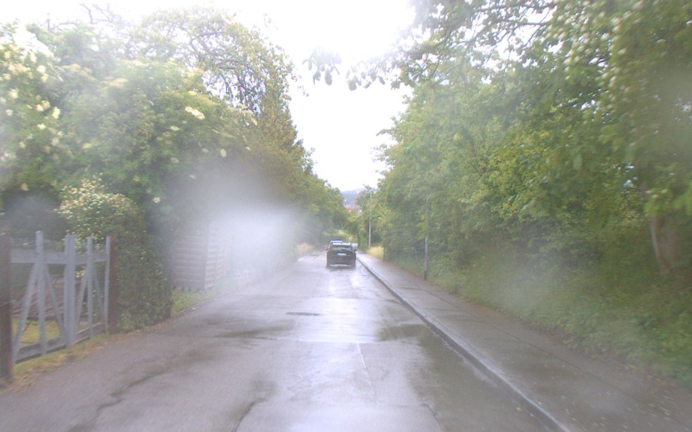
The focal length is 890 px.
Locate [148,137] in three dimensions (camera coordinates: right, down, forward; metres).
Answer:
(-3.33, -1.27, 15.10)

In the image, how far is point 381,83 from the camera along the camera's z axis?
13752 mm

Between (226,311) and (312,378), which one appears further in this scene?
(226,311)

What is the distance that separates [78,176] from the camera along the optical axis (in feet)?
51.0

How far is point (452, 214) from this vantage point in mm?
30500

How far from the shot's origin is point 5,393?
8638mm

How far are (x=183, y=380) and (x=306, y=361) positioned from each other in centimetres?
239

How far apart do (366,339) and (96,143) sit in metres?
5.40

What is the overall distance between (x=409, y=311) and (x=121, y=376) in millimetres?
11252

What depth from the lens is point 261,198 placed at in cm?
3061

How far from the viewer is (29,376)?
964 cm

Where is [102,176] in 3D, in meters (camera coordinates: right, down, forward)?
(-3.97, -0.61, 14.60)

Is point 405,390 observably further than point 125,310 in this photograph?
No

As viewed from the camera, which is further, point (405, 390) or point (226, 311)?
point (226, 311)

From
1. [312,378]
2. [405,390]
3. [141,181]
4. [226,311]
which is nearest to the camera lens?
[405,390]

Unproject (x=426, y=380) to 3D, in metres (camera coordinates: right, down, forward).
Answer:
(0.93, 1.81, 10.26)

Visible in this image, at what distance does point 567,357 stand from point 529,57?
4723 mm

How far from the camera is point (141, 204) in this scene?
1505 cm

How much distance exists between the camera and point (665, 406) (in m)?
7.94

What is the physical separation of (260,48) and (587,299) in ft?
66.9

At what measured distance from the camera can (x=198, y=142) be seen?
15.3m

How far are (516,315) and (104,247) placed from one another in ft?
27.1

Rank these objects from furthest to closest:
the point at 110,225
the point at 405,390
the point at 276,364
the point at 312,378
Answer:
the point at 110,225
the point at 276,364
the point at 312,378
the point at 405,390
